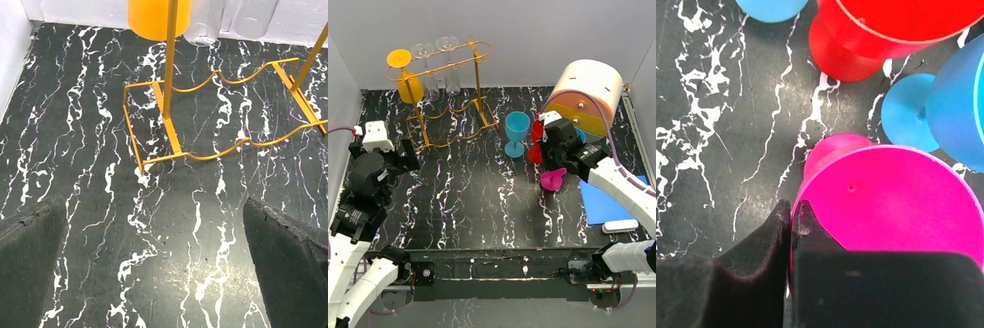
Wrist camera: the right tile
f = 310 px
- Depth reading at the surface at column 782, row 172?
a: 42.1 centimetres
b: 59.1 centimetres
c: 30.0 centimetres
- c
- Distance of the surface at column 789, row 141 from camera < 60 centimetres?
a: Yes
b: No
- a
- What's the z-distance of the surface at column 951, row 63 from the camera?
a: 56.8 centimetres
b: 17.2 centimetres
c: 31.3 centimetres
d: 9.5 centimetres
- b
